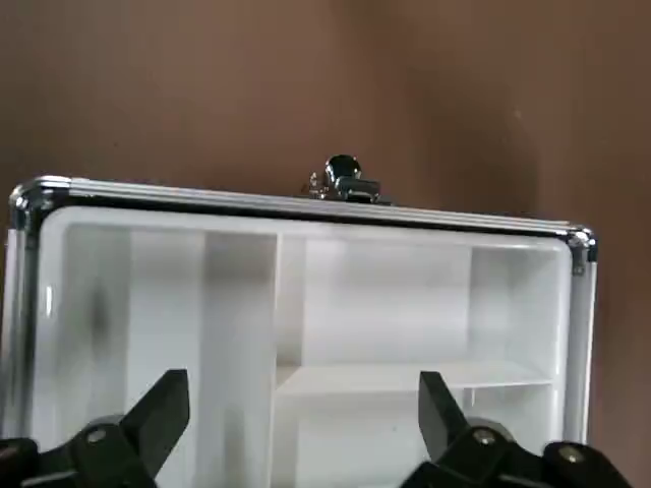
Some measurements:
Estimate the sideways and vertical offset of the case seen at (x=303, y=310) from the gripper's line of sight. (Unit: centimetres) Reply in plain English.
Shift it 0.4 cm to the left and 1.5 cm up.
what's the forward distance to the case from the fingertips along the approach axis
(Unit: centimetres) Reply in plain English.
About 4.4 cm.
